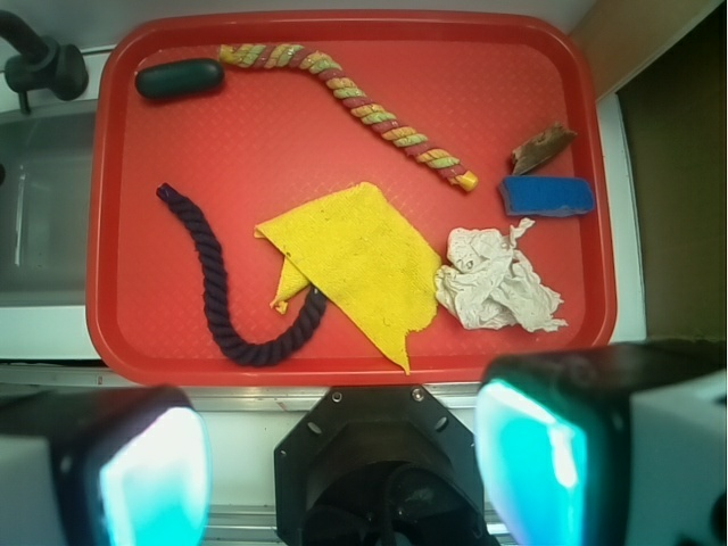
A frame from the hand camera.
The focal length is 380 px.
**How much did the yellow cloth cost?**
I can't tell from the photo.

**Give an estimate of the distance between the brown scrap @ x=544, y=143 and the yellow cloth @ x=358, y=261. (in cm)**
16.9 cm

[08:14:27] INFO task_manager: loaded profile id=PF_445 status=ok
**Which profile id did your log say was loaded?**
PF_445

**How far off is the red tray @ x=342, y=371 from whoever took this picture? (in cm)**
27.9 cm

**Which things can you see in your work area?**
I can see a tray holding a multicolored rope, a dark rope, a yellow cloth, a crumpled white piece, a blue block, a brown scrap and a dark green capsule-shaped object.

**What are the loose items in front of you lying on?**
They are lying on a red tray with a raised rim.

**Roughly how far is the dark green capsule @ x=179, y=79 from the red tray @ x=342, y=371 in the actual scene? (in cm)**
26.0 cm

